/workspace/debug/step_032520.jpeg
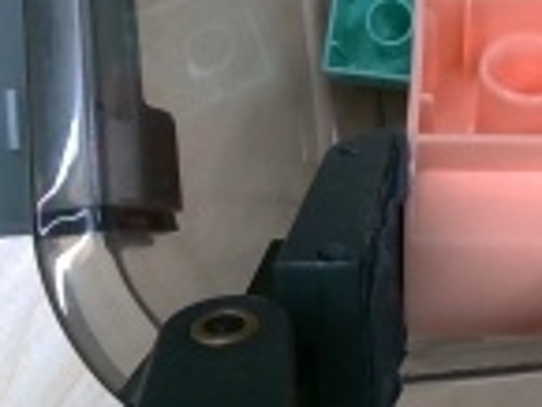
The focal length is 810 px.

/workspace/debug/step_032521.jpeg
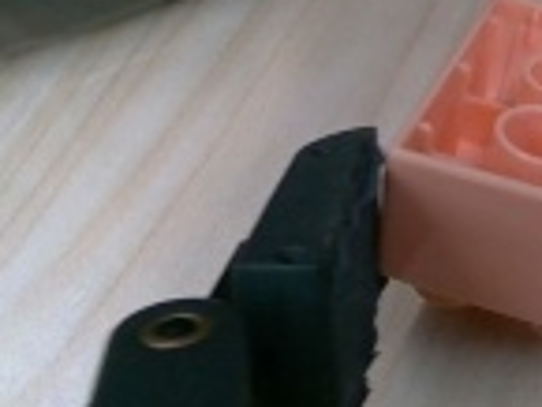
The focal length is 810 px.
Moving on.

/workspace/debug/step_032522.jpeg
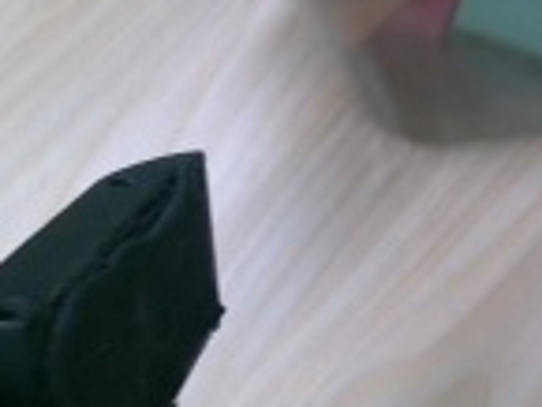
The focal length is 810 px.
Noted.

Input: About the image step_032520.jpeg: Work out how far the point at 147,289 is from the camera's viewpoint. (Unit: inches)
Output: 4.6 inches
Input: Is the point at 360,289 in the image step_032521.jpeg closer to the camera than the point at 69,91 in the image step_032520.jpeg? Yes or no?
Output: yes
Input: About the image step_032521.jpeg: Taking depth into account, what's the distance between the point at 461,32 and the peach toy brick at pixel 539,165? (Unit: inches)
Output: 2.1 inches
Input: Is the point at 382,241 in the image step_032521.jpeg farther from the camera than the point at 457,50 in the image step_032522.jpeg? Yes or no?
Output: no
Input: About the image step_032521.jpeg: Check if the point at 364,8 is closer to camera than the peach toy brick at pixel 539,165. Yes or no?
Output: no
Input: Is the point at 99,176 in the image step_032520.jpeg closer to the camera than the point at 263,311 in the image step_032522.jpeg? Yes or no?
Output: yes
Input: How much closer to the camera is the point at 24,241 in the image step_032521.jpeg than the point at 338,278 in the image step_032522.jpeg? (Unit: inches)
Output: 3.7 inches
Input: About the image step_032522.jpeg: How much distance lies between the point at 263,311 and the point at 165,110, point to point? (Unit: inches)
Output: 2.8 inches
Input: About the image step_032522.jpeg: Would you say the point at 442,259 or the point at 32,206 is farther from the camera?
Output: the point at 32,206
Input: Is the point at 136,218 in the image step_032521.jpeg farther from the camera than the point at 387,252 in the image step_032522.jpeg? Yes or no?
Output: no
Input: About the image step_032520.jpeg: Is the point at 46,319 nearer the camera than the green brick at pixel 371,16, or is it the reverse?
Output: the green brick at pixel 371,16
